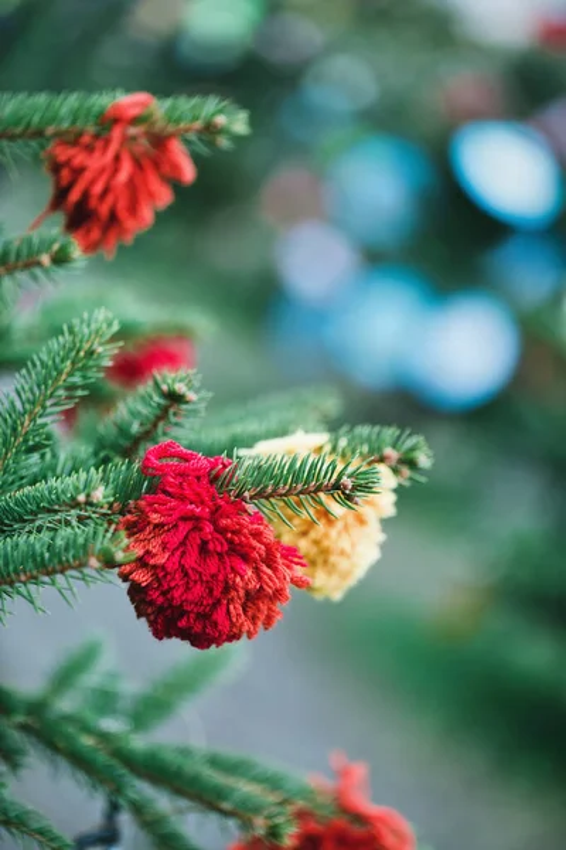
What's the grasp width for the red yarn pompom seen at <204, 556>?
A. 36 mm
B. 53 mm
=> B
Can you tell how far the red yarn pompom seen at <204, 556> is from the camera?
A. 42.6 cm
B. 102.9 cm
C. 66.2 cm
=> A
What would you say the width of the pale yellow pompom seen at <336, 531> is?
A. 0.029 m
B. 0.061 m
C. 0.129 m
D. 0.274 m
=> B
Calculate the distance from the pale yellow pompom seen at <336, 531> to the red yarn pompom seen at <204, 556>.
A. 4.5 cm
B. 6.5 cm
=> B
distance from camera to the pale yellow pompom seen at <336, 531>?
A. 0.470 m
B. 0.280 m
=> A
